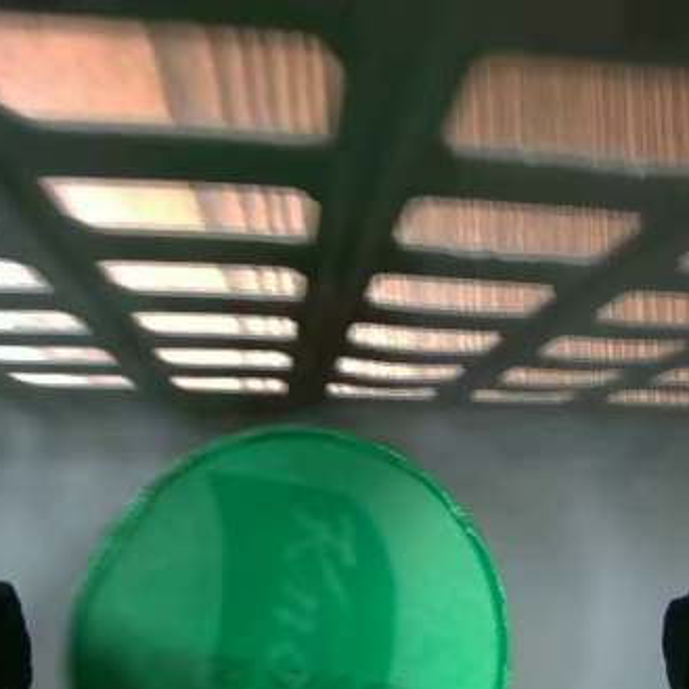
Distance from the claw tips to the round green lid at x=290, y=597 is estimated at 15 mm.
